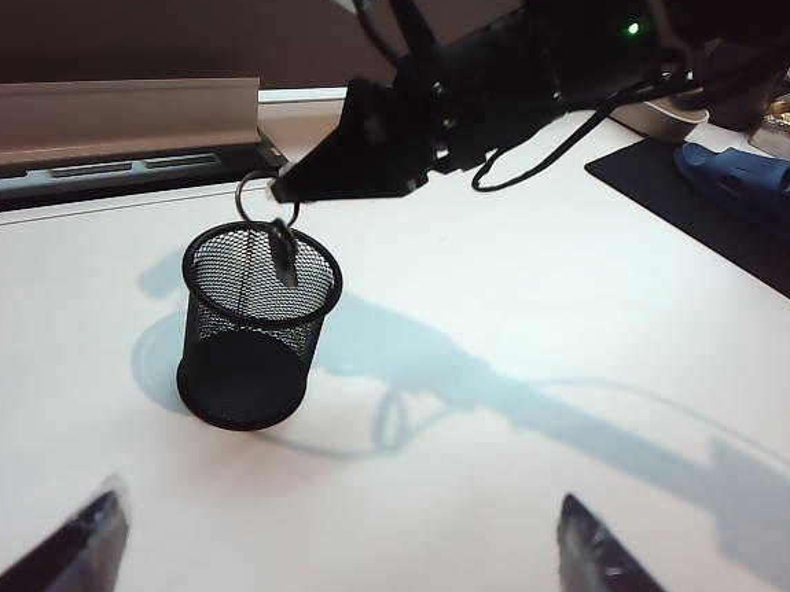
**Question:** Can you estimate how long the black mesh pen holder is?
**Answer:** about 128 mm

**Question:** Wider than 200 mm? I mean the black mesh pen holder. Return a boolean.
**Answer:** false

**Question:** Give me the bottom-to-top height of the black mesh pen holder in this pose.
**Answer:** about 96 mm

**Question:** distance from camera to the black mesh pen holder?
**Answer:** about 348 mm

